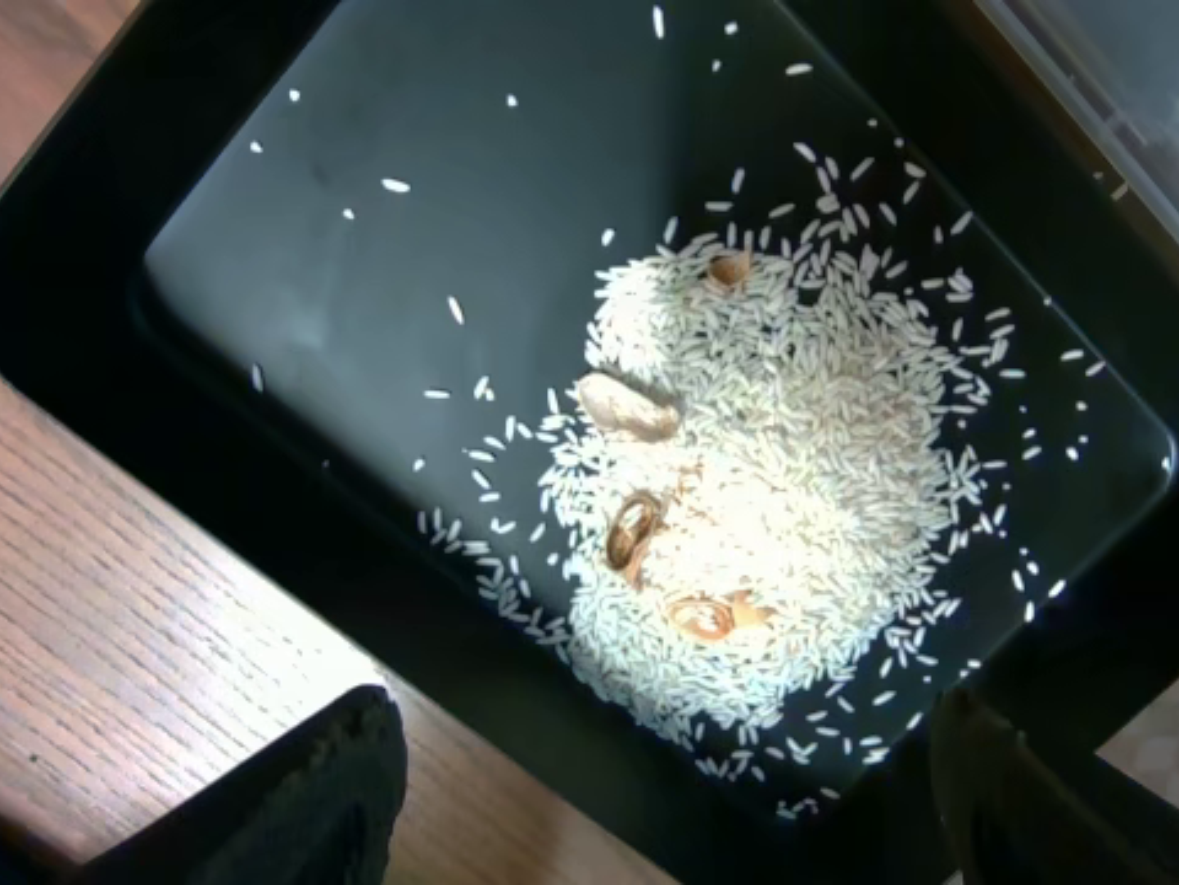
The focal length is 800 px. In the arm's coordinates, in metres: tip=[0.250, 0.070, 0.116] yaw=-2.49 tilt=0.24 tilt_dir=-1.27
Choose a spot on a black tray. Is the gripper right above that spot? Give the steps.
Black tray: at (124, 342)
Going straight down, the gripper lands at: (620, 466)
Gap right in the image ~ -0.124 m
Gap up in the image ~ 0.033 m
Image right, in the arm's axes = (cos(yaw), sin(yaw)) = (cos(-2.49), sin(-2.49)) = (-0.795, -0.606)
Image up, in the arm's axes = (-sin(yaw), cos(yaw)) = (0.606, -0.795)
Move = gap right * image right + gap up * image up = -0.124 * (-0.795, -0.606) + 0.033 * (0.606, -0.795) = (0.119, 0.049) m
New position = tip + move = (0.250, 0.070) + (0.119, 0.049) = (0.369, 0.119) m
Length of the move = sqrt(0.119**2 + 0.049**2) = 0.129 m
Lined up (within 0.02 m)? 0.129 >= 0.02, so no
